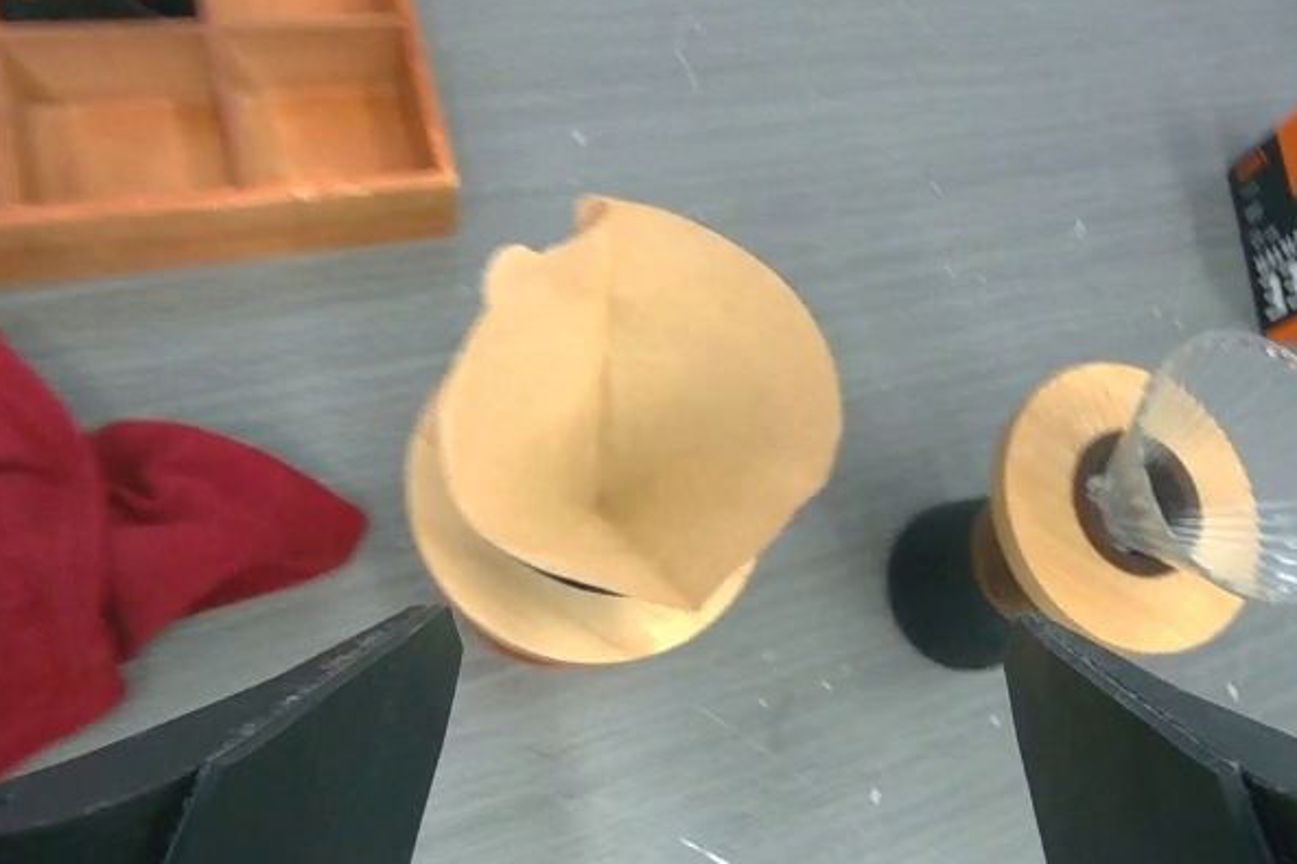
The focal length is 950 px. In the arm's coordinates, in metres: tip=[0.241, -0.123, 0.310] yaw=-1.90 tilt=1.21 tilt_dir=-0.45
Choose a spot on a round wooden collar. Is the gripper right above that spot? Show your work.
Round wooden collar: pixel (1162, 611)
Where the gripper would land: (535, 759)
Offset right in the picture ≈ 0.222 m
Offset up in the picture ≈ 0.050 m
Picture right, in the arm's axes = (cos(yaw), sin(yaw)) = (cos(-1.90), sin(-1.90)) = (-0.323, -0.946)
Picture up, in the arm's axes = (-sin(yaw), cos(yaw)) = (0.946, -0.323)
Move = offset right × picture right + offset up × picture up = 0.222 × (-0.323, -0.946) + 0.050 × (0.946, -0.323) = (-0.024, -0.226) m
Target = tip + move = (0.241, -0.123) + (-0.024, -0.226) = (0.217, -0.349) m
Distance to move = √((-0.024)² + (-0.226)²) = 0.227 m
Lined up (within 0.02 m)? 0.227 ≥ 0.02, so no
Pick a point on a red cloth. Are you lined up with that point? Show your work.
Red cloth: pixel (22, 536)
Where the gripper would land: (535, 759)
Offset right in the picture ≈ -0.194 m
Offset up in the picture ≈ 0.071 m
Picture right, in the arm's axes = (cos(yaw), sin(yaw)) = (cos(-1.90), sin(-1.90)) = (-0.323, -0.946)
Picture up, in the arm's axes = (-sin(yaw), cos(yaw)) = (0.946, -0.323)
Move = offset right × picture right + offset up × picture up = -0.194 × (-0.323, -0.946) + 0.071 × (0.946, -0.323) = (0.130, 0.161) m
Target = tip + move = (0.241, -0.123) + (0.130, 0.161) = (0.371, 0.038) m
Distance to move = √(0.130² + 0.161²) = 0.207 m
Lined up (within 0.02 m)? 0.207 ≥ 0.02, so no
